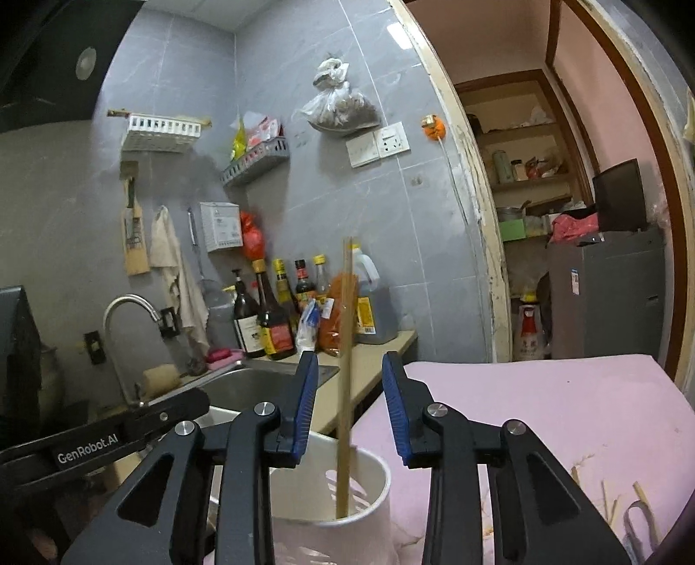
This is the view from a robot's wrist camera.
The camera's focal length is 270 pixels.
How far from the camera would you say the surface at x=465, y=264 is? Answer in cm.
60 cm.
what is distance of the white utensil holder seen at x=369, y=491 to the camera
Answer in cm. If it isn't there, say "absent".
12 cm.
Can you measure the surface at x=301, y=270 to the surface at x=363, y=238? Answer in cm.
21 cm.
